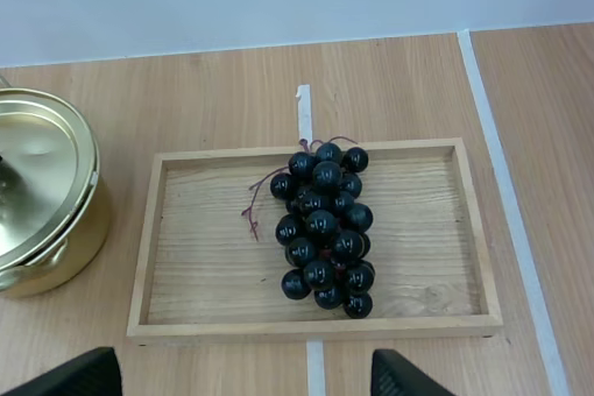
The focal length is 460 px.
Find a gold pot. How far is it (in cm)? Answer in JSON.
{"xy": [15, 237], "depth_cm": 30.5}
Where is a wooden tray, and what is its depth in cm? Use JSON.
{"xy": [206, 288], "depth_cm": 34.8}
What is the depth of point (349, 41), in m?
0.462
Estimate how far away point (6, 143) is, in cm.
34.3
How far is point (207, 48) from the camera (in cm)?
47.1
